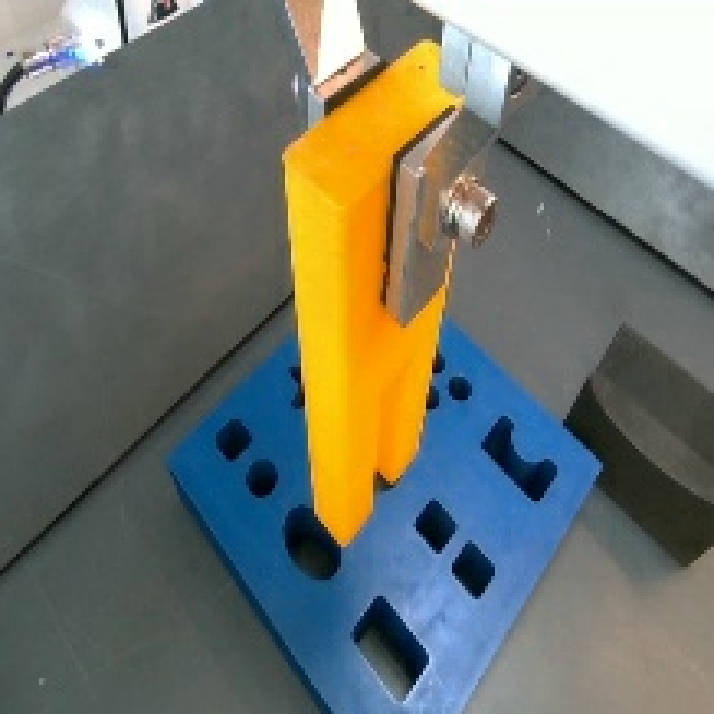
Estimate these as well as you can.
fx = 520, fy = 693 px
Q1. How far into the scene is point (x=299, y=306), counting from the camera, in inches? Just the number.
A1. 5.9

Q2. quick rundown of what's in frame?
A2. A yellow forked piece between metal gripper jaws, a blue board with shaped cutouts, a dark block with a curved face, and dark grey surfaces around them.

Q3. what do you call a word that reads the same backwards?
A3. a palindrome

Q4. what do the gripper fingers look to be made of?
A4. They look like bare metal, with a shiny bolt on one of them.

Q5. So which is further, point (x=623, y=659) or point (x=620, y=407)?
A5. point (x=620, y=407)

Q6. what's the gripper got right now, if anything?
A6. a yellow two-legged piece

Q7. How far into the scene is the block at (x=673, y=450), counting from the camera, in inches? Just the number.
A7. 17.3

